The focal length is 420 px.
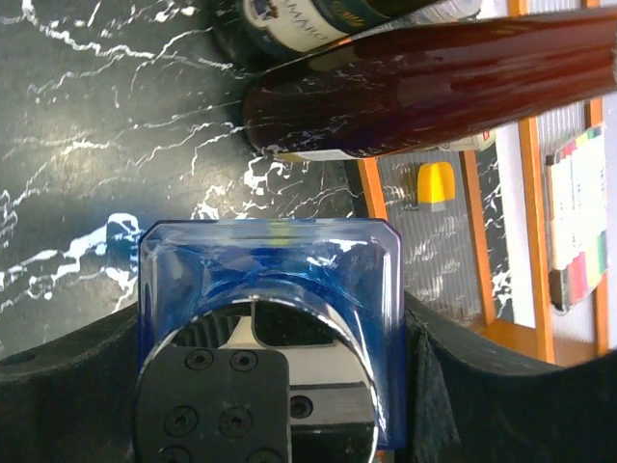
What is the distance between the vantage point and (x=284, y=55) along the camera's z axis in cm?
28.9

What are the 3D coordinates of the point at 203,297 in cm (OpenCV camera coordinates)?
(-2.4, 1.5, 9.6)

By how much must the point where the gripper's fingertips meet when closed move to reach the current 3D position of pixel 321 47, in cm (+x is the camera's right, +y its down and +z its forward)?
(1.7, -13.8, 12.1)

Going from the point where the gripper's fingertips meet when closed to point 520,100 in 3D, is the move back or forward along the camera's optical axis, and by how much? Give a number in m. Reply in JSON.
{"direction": "forward", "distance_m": 0.038}

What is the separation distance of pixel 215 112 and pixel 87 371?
281 millimetres

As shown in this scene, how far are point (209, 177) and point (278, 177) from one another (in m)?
0.064

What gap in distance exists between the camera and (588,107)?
0.382 meters

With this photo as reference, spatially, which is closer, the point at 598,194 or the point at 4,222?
the point at 4,222

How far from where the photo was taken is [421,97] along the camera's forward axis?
21.8 centimetres

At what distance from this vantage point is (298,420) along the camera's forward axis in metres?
0.075

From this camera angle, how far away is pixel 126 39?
0.923 feet

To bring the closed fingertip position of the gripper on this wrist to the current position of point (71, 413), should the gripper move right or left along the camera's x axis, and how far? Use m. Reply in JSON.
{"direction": "left", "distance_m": 0.030}

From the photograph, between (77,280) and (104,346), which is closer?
(104,346)

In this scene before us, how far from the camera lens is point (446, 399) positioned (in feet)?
0.238

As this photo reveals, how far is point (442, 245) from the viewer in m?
0.523

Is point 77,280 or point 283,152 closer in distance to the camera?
point 77,280

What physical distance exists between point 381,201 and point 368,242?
0.327 meters

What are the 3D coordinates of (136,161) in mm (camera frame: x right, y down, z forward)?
(-122, -49, 294)

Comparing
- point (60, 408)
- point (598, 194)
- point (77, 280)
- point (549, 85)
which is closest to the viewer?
point (60, 408)

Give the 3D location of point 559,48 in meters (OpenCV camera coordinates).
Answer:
(0.102, -0.075, 0.170)

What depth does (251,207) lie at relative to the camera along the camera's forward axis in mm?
354

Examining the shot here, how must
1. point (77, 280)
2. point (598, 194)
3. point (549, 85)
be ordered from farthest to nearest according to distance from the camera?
point (598, 194) > point (77, 280) > point (549, 85)

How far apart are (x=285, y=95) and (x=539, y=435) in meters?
0.271

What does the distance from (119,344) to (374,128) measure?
19.7 centimetres

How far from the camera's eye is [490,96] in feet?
0.640

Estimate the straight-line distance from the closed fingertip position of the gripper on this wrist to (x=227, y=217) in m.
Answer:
0.202

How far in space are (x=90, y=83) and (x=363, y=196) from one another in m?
0.264
